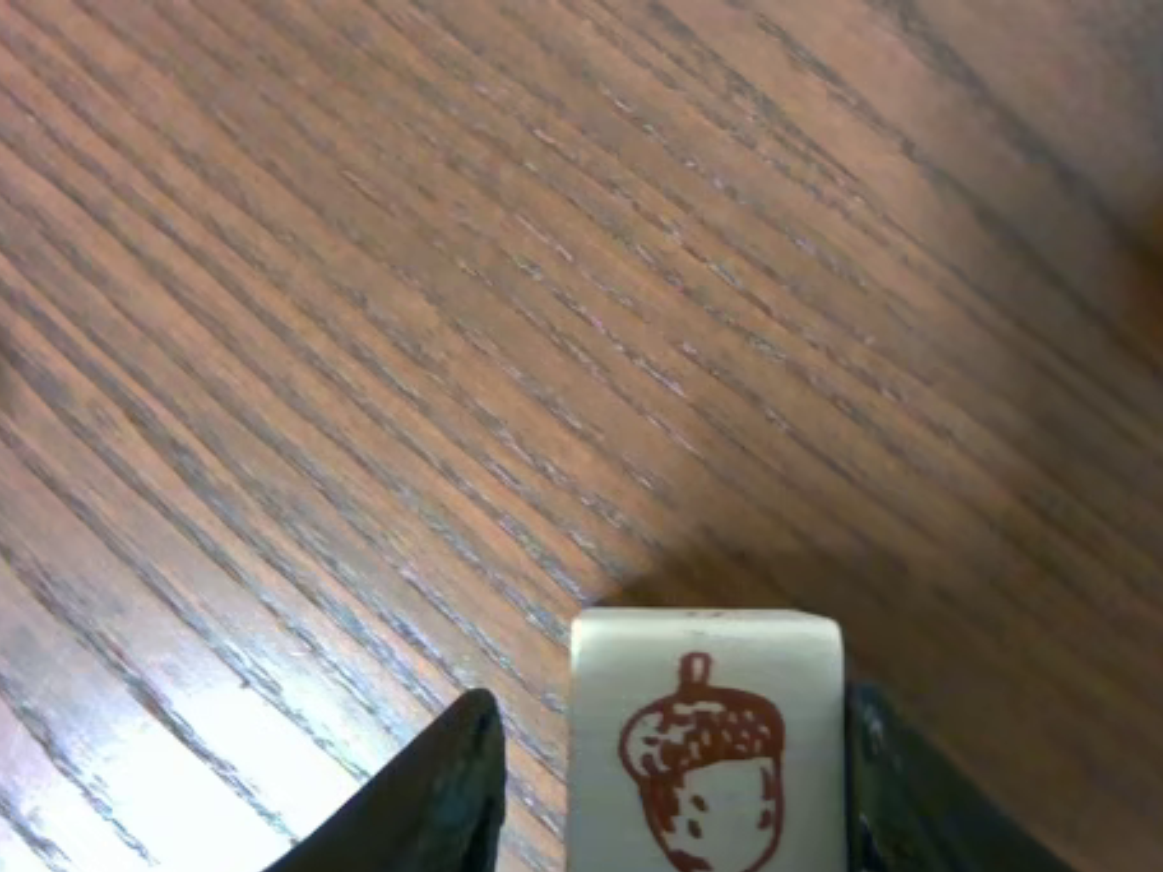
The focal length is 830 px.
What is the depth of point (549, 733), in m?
0.118
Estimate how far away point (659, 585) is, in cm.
12.1
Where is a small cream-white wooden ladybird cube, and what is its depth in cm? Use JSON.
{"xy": [705, 778], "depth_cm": 8.4}
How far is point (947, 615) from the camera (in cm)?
12.1
